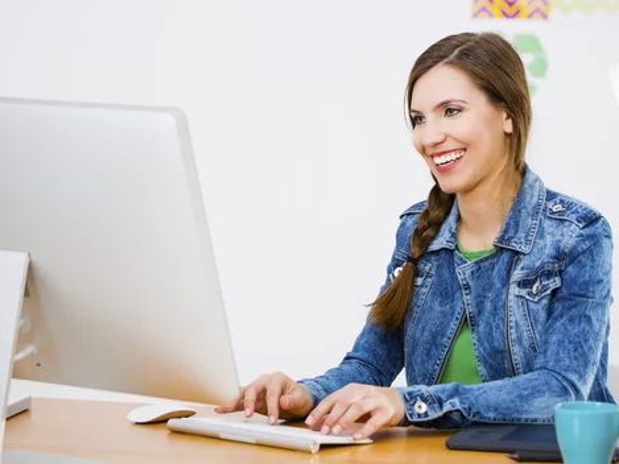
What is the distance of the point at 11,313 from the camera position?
1.20m

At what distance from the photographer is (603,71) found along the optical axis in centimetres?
320

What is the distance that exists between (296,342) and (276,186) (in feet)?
1.63

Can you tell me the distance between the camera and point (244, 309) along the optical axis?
341cm

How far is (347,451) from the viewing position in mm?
1404

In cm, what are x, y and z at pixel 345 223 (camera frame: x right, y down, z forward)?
(11, -3, 334)

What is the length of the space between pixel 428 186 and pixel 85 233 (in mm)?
2186

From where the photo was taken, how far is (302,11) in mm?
3355

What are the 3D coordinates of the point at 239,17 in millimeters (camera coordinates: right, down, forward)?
(-222, -683, 3389)

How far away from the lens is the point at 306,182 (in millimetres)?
3364

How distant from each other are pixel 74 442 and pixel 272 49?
2.09 meters

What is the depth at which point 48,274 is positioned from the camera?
4.07 ft

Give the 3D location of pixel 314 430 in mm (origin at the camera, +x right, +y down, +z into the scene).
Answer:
(8, 283, 1511)

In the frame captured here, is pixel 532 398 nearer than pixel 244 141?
Yes

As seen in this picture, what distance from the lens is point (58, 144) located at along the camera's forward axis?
3.86 ft

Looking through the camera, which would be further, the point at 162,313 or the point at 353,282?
the point at 353,282

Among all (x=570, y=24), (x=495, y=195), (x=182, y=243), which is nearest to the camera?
(x=182, y=243)

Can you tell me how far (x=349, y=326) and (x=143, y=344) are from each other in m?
2.12

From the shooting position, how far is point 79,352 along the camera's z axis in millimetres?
1287

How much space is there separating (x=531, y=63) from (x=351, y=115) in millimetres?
574

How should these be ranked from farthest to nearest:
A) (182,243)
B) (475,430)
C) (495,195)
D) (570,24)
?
(570,24) → (495,195) → (475,430) → (182,243)

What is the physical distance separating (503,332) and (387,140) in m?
1.61

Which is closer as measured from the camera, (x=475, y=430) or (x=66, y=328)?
(x=66, y=328)
